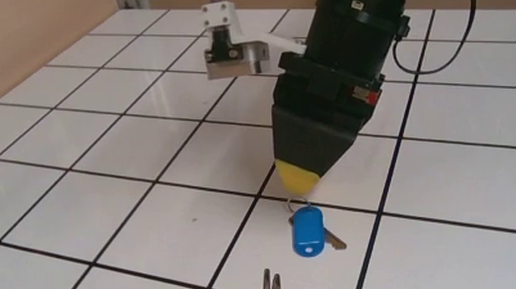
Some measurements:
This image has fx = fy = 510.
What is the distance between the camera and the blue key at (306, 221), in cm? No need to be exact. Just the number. 39
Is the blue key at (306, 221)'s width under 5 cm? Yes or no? yes
